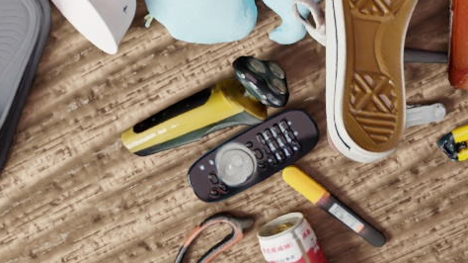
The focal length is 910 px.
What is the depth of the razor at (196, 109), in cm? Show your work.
Edge pixels: (137, 155), (279, 64)
True size across the view ≈ 15.9 cm
Size in pixels = √((279 − 137)² + (155 − 64)²) = 169 px
Depth = focal length × true size / size in pixels = 910 × 15.9 / 169 = 85.6 cm
